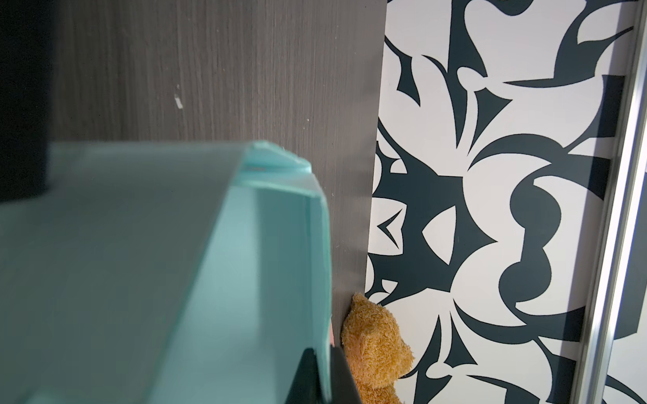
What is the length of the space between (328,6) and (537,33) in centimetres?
40.1

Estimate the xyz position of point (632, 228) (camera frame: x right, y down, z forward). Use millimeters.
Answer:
(485, 39, 410)

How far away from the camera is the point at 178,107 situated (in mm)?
155

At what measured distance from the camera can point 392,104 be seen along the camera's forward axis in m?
0.58

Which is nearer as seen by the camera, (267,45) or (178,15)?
(178,15)

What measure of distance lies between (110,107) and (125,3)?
4.8 cm

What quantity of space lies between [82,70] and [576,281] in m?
0.69

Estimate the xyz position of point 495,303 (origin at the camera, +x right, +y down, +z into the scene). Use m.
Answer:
(0.349, 0.193, 0.524)

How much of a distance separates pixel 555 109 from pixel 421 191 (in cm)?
25.7

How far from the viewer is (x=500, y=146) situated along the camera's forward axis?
50.3 centimetres

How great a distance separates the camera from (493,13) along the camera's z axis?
492 millimetres

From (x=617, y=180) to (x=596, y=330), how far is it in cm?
23.5

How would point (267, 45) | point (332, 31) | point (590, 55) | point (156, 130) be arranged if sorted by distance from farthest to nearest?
point (590, 55), point (332, 31), point (267, 45), point (156, 130)

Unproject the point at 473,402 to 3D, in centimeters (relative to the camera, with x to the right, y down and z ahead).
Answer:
(32.4, 40.6, 55.2)

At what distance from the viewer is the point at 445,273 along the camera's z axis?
0.56m

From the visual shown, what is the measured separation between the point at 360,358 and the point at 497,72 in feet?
1.75

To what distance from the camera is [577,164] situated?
17.96 inches

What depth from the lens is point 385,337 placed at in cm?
40.3

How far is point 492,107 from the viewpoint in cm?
50.4

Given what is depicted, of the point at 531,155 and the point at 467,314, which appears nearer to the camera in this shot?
the point at 531,155

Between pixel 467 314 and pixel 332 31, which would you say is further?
pixel 467 314

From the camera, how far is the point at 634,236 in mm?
423

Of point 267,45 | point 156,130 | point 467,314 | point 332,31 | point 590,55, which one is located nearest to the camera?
point 156,130
